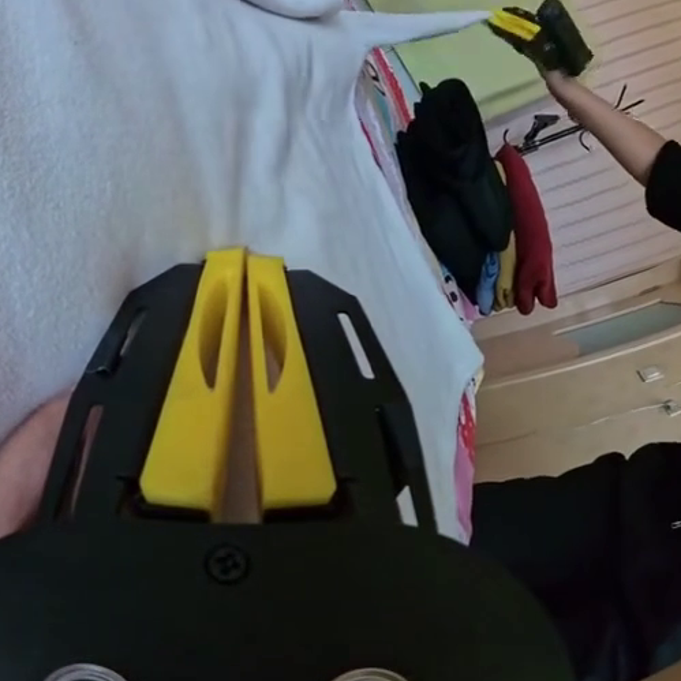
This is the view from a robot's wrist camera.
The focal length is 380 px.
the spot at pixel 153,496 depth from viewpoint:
0.061 meters
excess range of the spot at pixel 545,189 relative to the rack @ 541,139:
0.336 meters
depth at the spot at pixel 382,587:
0.054 meters
